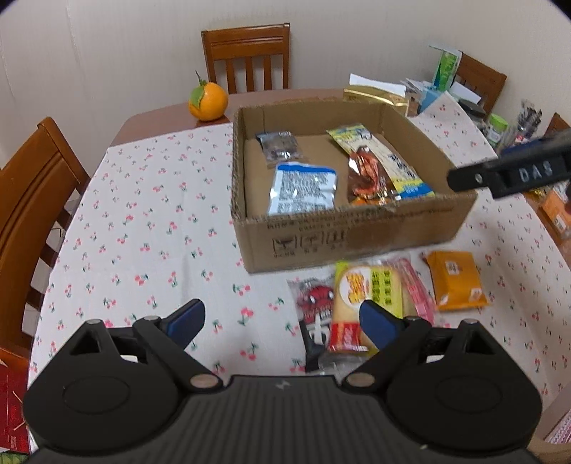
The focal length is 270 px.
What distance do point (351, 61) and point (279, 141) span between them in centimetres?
109.5

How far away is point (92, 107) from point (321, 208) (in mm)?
1392

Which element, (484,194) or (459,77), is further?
(459,77)

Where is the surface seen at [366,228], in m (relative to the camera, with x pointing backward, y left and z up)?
(-0.229, -0.075, 0.010)

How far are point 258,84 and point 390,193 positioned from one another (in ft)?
3.502

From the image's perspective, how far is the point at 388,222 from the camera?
227mm

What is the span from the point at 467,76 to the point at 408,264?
1503 mm

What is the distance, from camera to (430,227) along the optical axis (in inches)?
9.70

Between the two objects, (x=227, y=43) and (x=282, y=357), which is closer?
(x=282, y=357)

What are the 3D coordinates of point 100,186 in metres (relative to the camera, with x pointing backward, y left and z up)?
(-0.359, 0.303, 0.088)

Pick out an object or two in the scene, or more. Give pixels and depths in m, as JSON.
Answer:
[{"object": "orange packet", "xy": [453, 278], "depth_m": 0.220}, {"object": "red packet", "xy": [316, 300], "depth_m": 0.224}, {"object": "small grey packet", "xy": [280, 148], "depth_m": 0.352}, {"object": "yellow packet", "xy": [360, 289], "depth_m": 0.204}, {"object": "cardboard box", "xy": [357, 232], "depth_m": 0.232}, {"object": "white-and-blue packet", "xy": [303, 189], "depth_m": 0.296}]

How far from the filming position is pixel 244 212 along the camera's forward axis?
262 mm

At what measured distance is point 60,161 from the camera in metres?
0.348

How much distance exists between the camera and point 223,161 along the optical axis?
0.382 metres

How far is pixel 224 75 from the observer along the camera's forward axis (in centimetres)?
100.7

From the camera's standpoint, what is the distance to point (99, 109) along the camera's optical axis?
3.288 feet

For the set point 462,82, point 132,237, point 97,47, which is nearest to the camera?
point 132,237

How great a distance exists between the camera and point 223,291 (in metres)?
0.249
